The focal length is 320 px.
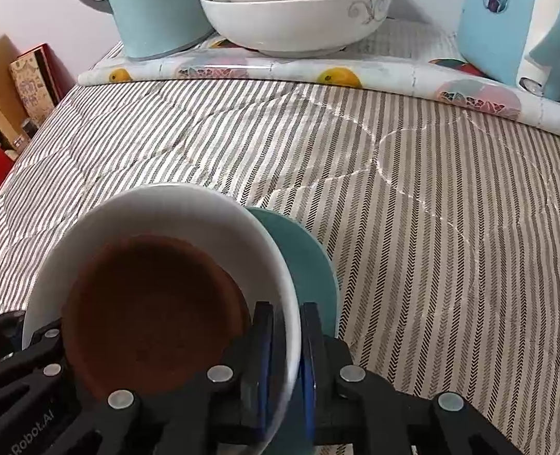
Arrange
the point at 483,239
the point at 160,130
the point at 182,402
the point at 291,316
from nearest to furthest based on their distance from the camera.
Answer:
1. the point at 182,402
2. the point at 291,316
3. the point at 483,239
4. the point at 160,130

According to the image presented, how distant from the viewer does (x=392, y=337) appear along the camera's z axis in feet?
0.51

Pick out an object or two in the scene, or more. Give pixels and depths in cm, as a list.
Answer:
- teal ceramic plate (309, 272): 13.8 cm
- white ceramic bowl (175, 210): 13.5 cm
- fruit-print mat (383, 78): 23.5 cm
- grey-and-white striped quilted cloth (433, 241): 17.9 cm

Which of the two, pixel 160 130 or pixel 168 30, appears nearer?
pixel 160 130

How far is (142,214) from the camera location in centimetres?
13.5

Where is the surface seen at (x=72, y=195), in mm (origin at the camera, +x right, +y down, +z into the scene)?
(-186, -29, 241)

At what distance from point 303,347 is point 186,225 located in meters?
0.08

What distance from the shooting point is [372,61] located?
0.789ft

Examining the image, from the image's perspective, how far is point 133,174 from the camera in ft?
0.78

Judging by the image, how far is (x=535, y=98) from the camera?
0.20 m

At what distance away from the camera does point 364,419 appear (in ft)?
0.20

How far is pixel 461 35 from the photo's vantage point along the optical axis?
256 millimetres

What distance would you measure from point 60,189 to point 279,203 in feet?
0.69

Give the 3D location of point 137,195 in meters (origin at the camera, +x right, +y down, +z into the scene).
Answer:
(-0.064, -0.015, 0.133)

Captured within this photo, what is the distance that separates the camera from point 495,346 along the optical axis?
0.14m

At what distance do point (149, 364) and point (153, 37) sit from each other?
359mm

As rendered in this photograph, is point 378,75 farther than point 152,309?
Yes
